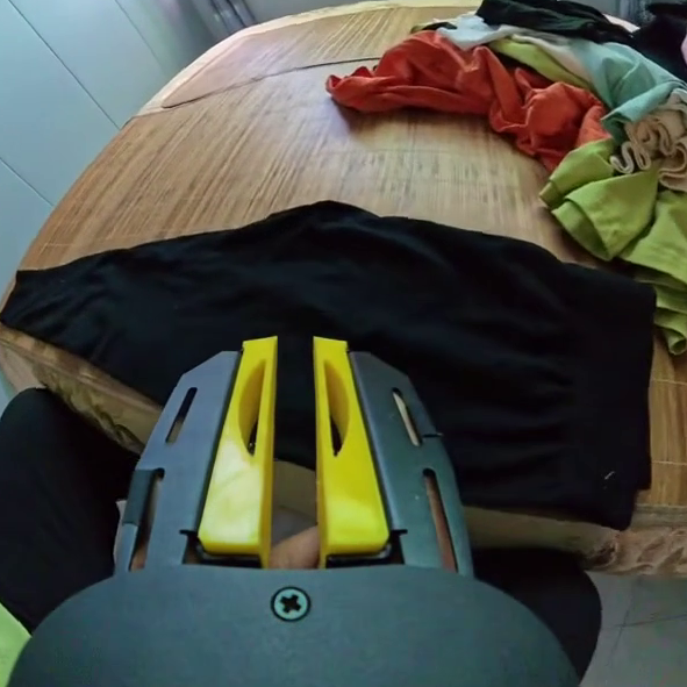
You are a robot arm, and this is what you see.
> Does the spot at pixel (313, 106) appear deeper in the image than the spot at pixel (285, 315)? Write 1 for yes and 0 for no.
1
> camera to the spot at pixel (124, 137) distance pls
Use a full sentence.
Looking through the camera, the spot at pixel (124, 137) is about 1.036 m away.
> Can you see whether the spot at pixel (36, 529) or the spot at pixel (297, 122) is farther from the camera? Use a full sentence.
Of the spot at pixel (36, 529) and the spot at pixel (297, 122), the camera is farther from the spot at pixel (297, 122).
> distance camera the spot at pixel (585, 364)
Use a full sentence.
Relative to the camera, the spot at pixel (585, 364) sits at a depth of 0.308 m.
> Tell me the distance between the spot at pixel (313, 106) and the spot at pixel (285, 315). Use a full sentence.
The 3D distance between the spot at pixel (313, 106) and the spot at pixel (285, 315) comes to 0.670 m.
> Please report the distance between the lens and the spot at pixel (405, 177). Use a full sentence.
The spot at pixel (405, 177) has a depth from the camera of 0.536 m.
